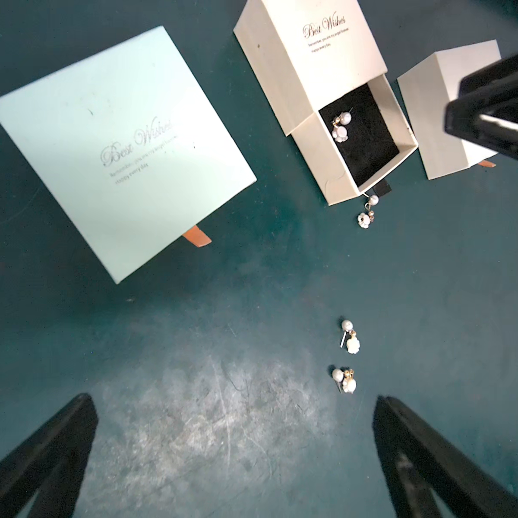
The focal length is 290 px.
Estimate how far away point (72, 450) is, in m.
0.083
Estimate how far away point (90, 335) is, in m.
0.158
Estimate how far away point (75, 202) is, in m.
0.127
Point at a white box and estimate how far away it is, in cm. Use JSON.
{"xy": [307, 44], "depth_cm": 18.3}
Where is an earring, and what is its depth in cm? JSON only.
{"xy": [367, 216], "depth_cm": 23.5}
